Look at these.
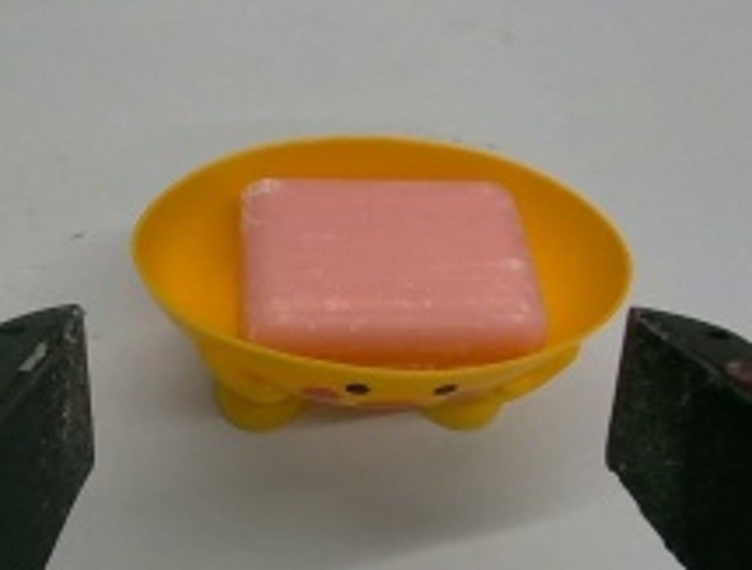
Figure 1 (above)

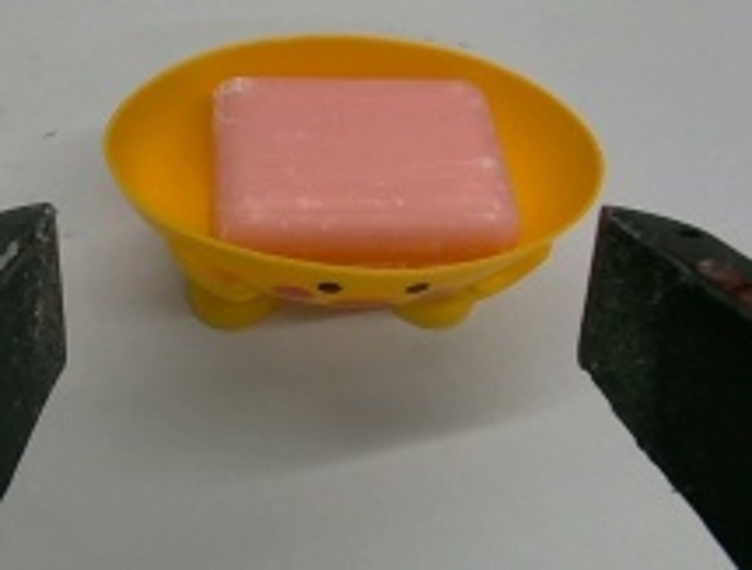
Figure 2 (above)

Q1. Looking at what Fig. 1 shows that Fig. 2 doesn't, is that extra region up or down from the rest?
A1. Up.

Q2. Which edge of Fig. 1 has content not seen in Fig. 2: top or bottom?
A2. Top.

